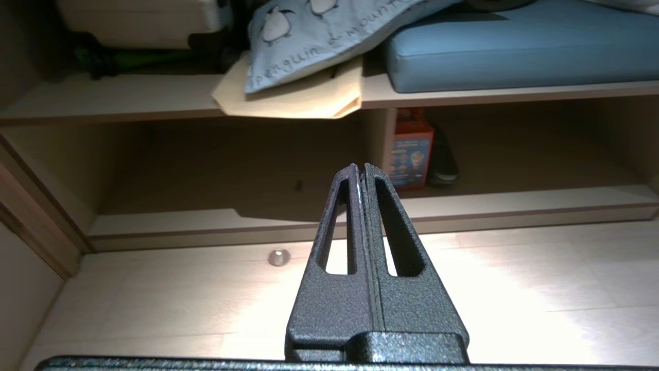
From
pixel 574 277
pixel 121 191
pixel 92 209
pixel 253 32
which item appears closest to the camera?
pixel 253 32

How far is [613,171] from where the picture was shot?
1006mm

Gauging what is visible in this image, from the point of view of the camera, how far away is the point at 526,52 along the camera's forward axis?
2.117 ft

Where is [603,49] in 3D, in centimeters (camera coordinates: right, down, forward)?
(53.3, -27.0, 65.4)

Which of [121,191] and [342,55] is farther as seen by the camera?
[121,191]

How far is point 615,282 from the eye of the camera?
32.58 inches

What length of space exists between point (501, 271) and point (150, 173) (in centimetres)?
106.3

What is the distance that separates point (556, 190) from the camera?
0.958 m

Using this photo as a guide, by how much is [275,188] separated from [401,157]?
37.8cm

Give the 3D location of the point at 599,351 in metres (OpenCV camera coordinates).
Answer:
(0.576, 0.351, 0.714)

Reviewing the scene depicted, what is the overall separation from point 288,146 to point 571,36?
2.624 ft

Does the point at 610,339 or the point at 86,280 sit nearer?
the point at 610,339

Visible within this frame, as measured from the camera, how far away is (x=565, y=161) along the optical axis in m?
1.049

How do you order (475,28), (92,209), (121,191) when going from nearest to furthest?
(475,28)
(92,209)
(121,191)

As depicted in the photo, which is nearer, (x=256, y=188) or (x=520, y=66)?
(x=520, y=66)

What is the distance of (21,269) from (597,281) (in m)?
1.379

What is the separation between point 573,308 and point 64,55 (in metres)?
1.386

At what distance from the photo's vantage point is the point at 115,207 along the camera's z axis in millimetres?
963

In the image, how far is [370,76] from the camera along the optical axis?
738mm

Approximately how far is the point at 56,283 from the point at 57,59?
562mm

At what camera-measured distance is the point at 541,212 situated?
0.914 m

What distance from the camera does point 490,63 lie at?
0.650 meters

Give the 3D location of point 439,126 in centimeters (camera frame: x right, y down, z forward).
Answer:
(38.6, -21.8, 118.7)
